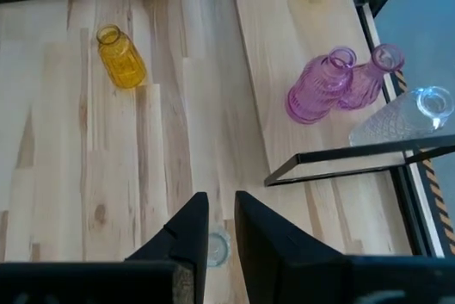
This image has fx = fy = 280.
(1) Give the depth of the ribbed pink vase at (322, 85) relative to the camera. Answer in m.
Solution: 0.343
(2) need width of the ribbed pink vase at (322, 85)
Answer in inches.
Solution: 2.3
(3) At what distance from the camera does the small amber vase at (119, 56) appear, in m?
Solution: 0.430
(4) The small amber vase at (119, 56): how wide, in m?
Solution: 0.055
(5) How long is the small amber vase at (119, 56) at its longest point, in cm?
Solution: 10.9
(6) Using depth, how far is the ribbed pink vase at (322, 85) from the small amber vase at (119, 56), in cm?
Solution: 29.6
